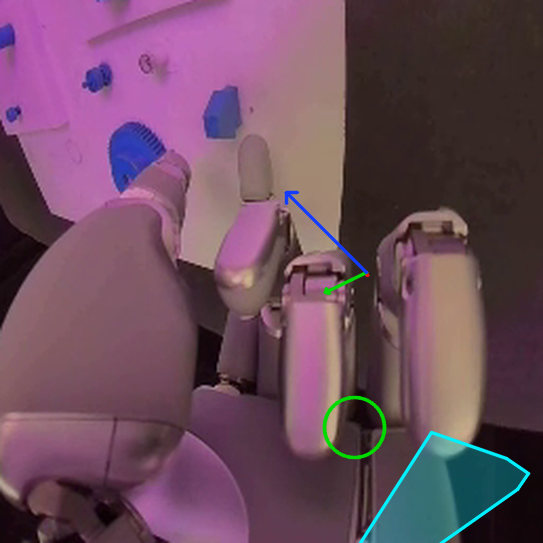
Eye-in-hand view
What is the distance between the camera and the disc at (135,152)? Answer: 172 mm or so.
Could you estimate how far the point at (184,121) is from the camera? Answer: Looks like 160 mm.
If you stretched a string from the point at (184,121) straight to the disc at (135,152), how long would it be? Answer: Around 42 mm.
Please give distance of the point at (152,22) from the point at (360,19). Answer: My estimate is 113 mm.
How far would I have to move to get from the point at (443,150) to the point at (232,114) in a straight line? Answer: My estimate is 108 mm.
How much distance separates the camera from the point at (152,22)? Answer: It's about 126 mm away.
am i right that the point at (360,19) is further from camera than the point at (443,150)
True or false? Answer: False
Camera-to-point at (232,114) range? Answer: 137 mm or so.
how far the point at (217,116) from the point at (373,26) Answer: They're about 80 mm apart.
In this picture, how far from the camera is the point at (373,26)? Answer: I'd estimate 104 mm.
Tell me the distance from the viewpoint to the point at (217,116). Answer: Depth: 125 mm.
